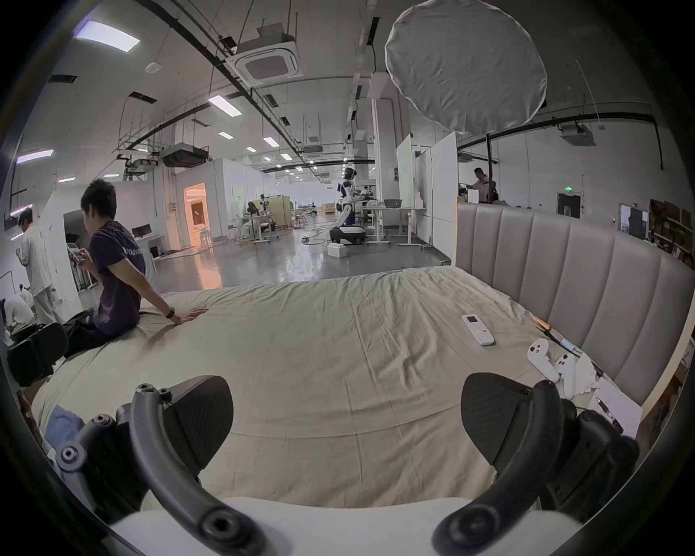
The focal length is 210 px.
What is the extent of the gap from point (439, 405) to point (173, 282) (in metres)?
4.159

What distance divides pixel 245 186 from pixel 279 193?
4.720 ft

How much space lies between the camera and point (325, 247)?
13.367 ft

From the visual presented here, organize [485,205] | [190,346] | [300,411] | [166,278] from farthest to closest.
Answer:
[166,278]
[485,205]
[190,346]
[300,411]

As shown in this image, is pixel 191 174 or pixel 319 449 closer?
pixel 319 449

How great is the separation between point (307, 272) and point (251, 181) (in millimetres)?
5985

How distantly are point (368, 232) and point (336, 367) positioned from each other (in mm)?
4547

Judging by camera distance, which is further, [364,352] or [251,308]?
[251,308]

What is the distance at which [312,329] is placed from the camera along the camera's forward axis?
0.605 meters

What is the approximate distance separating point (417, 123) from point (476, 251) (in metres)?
6.857

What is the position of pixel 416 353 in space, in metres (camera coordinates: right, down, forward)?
(0.169, 0.187, 0.471)

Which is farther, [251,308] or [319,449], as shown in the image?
[251,308]

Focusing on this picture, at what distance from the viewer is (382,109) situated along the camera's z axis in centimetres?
466.8

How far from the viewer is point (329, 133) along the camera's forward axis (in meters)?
6.436

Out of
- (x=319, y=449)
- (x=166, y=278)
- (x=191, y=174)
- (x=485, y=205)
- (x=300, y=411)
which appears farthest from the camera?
(x=191, y=174)

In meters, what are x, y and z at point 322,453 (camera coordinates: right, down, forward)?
(-0.042, 0.284, 0.254)

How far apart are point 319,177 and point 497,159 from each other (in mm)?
7452

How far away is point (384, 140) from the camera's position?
16.447 feet

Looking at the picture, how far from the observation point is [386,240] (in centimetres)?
432.8

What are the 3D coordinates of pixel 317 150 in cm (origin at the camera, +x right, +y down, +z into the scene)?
(-111.5, -477.4, 664.7)

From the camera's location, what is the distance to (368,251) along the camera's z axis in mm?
3587

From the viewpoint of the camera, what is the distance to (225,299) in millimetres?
837

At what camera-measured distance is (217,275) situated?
3.028 meters
